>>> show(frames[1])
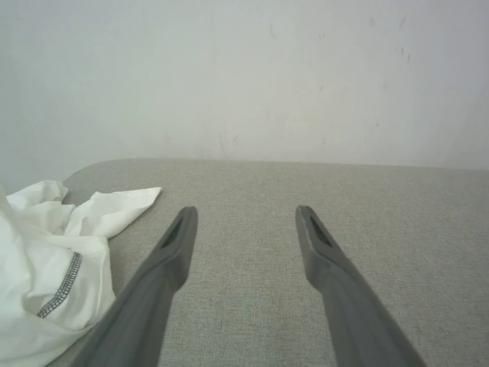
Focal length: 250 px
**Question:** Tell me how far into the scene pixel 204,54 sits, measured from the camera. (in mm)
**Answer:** about 544 millimeters

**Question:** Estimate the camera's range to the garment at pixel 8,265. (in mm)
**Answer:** about 218 millimeters

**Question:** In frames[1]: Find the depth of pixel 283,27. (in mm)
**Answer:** about 502 millimeters

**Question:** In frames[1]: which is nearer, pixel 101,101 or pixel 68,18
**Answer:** pixel 68,18

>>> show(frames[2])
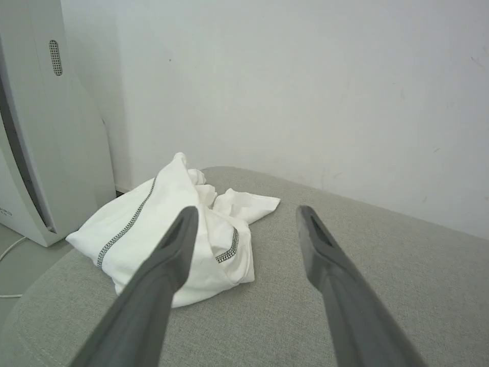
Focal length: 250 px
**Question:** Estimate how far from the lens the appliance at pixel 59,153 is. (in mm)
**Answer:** about 756 millimeters

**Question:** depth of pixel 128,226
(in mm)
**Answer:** about 311 millimeters

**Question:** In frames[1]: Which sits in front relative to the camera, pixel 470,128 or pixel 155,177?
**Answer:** pixel 155,177

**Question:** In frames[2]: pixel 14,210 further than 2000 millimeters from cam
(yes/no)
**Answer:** no

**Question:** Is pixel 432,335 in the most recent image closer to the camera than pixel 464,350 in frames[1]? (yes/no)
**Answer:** no

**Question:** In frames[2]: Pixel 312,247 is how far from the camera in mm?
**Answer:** about 82 millimeters

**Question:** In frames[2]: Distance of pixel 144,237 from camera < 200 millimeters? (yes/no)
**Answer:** no

